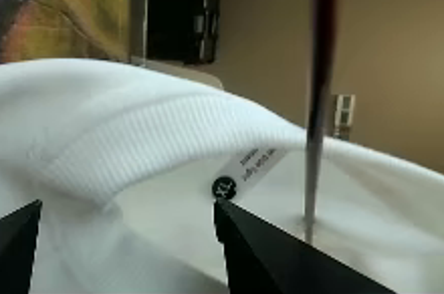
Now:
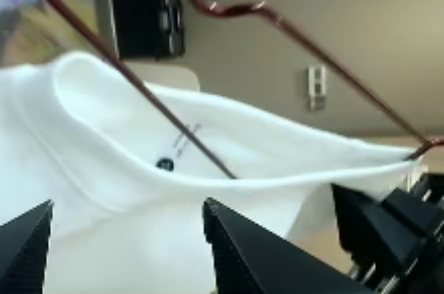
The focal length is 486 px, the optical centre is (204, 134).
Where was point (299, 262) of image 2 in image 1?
on the gripper
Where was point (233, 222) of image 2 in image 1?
on the gripper
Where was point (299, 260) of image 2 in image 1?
on the gripper
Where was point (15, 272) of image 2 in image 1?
on the gripper
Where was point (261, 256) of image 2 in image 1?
on the gripper
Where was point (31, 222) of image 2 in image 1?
on the gripper
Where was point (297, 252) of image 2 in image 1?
on the gripper
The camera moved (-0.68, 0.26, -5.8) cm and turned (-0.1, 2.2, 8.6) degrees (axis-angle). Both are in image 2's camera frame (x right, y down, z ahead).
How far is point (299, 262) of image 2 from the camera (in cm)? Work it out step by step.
Same point in image 1: it moves with the camera, so can't triangulate
Depth ~ 11.4 cm
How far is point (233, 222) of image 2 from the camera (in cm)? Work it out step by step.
Same point in image 1: it moves with the camera, so can't triangulate
Depth ~ 14.1 cm
